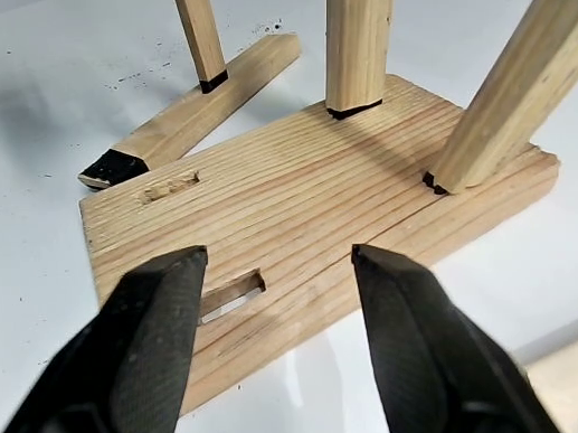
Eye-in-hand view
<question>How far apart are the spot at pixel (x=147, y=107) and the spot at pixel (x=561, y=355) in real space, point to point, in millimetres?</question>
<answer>Somewhere around 339 mm.</answer>
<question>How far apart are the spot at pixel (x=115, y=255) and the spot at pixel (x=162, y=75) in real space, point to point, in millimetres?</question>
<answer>Somewhere around 255 mm.</answer>
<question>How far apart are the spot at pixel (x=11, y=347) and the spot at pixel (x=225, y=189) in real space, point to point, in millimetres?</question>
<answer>Somewhere around 133 mm.</answer>
